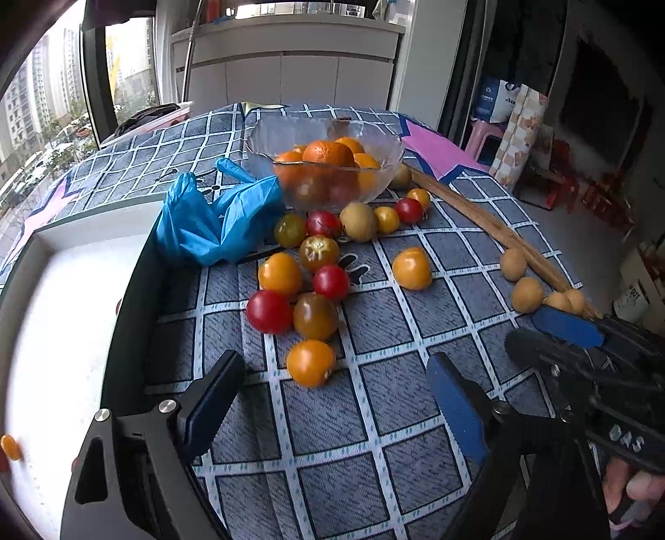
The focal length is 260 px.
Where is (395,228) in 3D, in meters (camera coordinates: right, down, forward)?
(0.043, -0.040, 0.176)

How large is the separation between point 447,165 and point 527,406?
0.276 meters

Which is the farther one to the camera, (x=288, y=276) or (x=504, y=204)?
(x=504, y=204)

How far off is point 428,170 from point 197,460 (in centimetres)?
31.6

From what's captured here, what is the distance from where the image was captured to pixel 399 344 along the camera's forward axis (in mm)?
131

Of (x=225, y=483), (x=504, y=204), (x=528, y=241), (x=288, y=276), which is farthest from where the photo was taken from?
(x=504, y=204)

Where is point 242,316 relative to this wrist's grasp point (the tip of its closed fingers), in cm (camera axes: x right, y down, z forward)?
(-5.0, -1.7, 0.1)

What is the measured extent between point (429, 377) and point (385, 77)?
1458 mm

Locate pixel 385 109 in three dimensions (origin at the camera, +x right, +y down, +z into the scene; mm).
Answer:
(275, -970, 1160)

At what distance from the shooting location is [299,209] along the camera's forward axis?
0.550ft

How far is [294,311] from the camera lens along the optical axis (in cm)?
12.2

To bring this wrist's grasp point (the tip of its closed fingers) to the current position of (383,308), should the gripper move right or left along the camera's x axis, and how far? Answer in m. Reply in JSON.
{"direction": "right", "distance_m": 0.028}

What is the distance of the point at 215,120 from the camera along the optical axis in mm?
291

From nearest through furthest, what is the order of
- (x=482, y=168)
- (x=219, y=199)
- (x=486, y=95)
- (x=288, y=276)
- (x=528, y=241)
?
1. (x=288, y=276)
2. (x=219, y=199)
3. (x=528, y=241)
4. (x=482, y=168)
5. (x=486, y=95)

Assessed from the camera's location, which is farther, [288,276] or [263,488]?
[288,276]

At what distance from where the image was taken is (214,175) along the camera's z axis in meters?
0.212

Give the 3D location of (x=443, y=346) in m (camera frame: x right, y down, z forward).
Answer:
(0.061, 0.035, 0.132)

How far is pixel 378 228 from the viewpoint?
0.175 meters

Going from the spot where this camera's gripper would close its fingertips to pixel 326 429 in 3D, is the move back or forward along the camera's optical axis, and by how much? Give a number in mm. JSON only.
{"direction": "back", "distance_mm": 29}

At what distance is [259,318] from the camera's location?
11.9 cm

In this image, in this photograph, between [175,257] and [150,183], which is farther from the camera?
[150,183]

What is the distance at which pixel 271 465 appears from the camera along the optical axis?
0.089 meters

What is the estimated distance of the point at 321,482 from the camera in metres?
0.086

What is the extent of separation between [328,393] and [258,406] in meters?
0.034

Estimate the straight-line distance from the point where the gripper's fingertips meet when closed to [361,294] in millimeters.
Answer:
38

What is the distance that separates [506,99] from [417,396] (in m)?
1.669

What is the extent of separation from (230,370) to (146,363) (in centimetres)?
5.7
